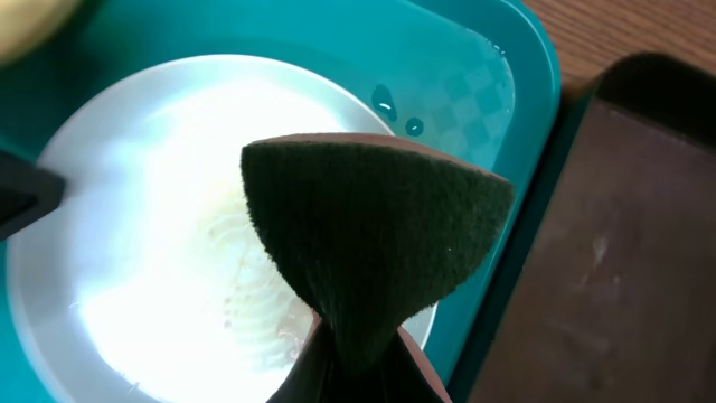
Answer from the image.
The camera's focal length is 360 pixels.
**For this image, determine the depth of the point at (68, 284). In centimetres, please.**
16.9

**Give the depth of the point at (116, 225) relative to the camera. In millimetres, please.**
169

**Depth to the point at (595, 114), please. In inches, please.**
7.3

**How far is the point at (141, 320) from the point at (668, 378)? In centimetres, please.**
27.6

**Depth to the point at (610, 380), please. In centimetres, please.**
19.3

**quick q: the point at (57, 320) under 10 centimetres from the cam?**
Nope.

